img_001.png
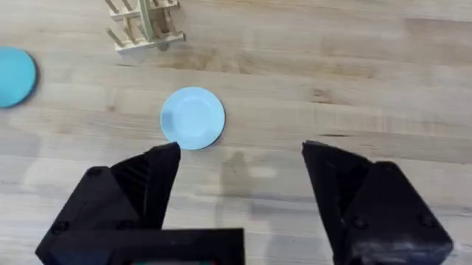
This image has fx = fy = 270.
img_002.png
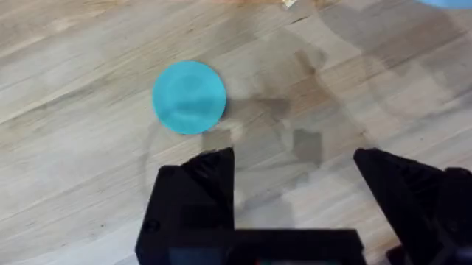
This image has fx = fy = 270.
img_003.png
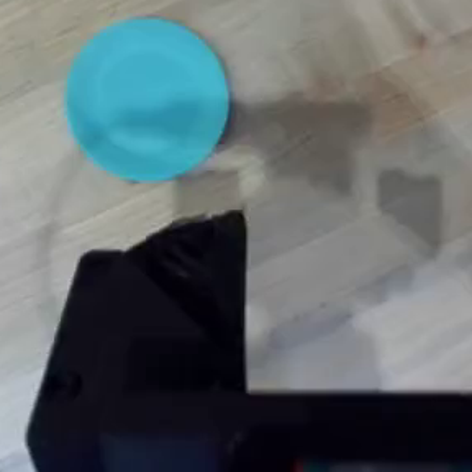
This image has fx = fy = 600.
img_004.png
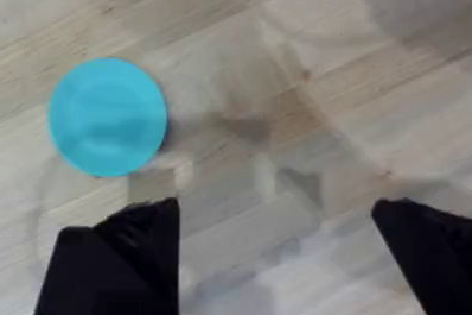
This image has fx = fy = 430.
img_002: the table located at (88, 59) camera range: 42.1 centimetres
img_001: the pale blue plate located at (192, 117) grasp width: 11.7 centimetres
